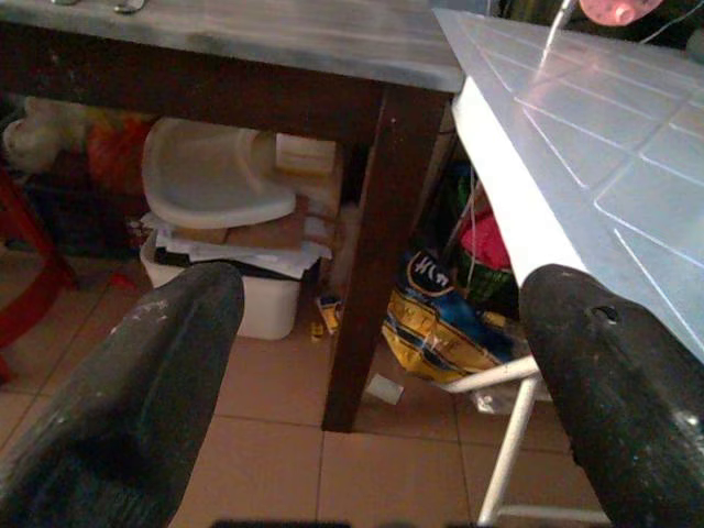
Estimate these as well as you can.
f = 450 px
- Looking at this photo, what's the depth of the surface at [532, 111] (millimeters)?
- Approx. 346 millimeters.
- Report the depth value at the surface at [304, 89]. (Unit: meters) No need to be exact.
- Approx. 0.43 meters.
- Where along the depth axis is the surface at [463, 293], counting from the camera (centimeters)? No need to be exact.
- Approx. 97 centimeters.
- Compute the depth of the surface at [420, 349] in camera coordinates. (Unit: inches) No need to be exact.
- Approx. 33 inches.
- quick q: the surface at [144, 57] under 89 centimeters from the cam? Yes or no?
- Yes.
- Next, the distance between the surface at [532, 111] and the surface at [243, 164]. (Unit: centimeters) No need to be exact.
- Approx. 72 centimeters.
